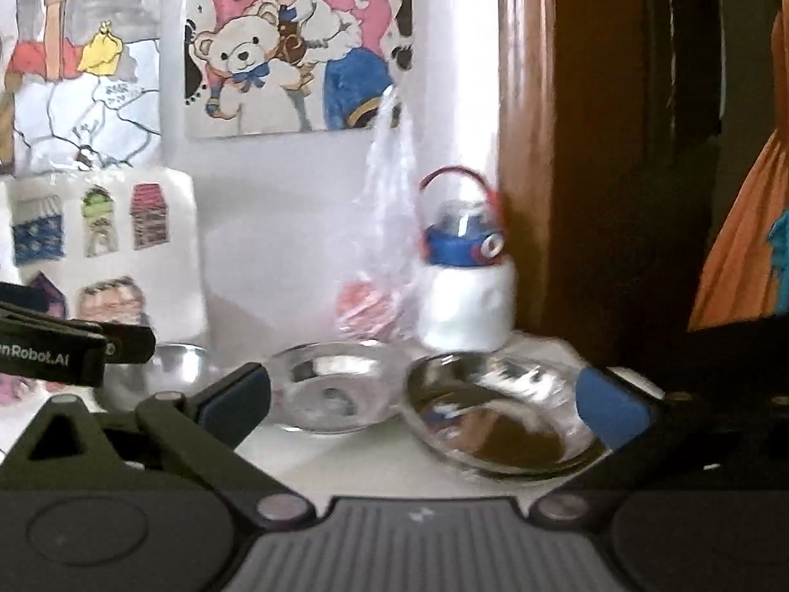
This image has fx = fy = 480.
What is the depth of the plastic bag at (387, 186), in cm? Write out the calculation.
Real size ≈ 25.7 cm
Endpoints: (373, 338), (396, 89)
Size in the image = √((396 − 373)² + (338 − 89)²) = 250 px
Depth = focal length × real size / size in the image = 480 × 25.7 / 250 = 49.3 cm
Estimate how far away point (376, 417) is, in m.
0.400
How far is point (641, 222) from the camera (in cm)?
64.8
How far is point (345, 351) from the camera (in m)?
0.489
